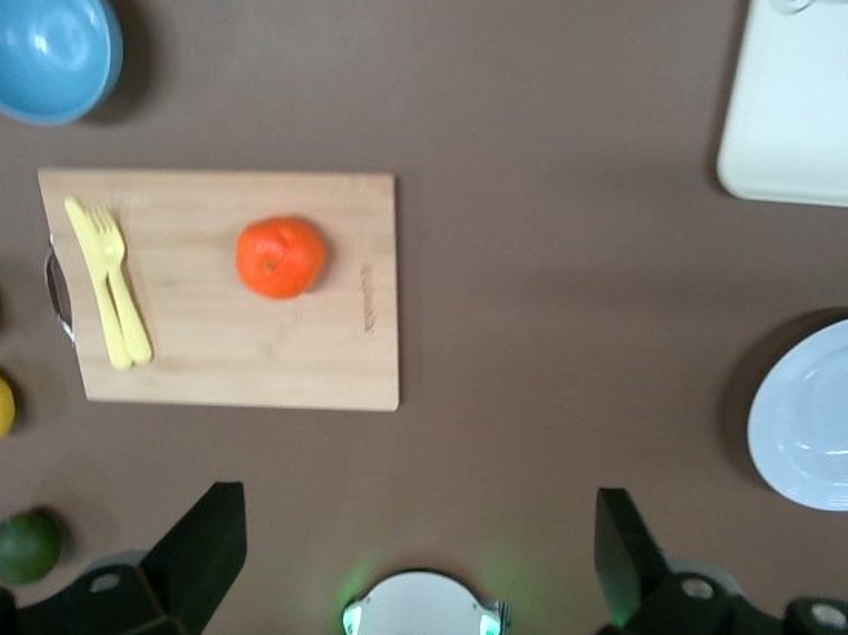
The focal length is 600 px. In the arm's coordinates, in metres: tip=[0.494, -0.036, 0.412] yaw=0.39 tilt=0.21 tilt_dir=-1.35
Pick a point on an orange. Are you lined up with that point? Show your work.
Orange: pixel (280, 251)
Going straight down, the gripper lands at: (463, 232)
Offset right in the picture ≈ -0.153 m
Offset up in the picture ≈ -0.001 m
Picture right, in the arm's axes = (cos(yaw), sin(yaw)) = (cos(0.39), sin(0.39)) = (0.925, 0.380)
Picture up, in the arm's axes = (-sin(yaw), cos(yaw)) = (-0.380, 0.925)
Move = offset right × picture right + offset up × picture up = -0.153 × (0.925, 0.380) + (-0.001) × (-0.380, 0.925) = (-0.141, -0.059) m
Goal = tip + move = (0.494, -0.036) + (-0.141, -0.059) = (0.353, -0.095) m
Distance to move = √((-0.141)² + (-0.059)²) = 0.153 m
Lined up (within 0.02 m)? 0.153 ≥ 0.02, so no
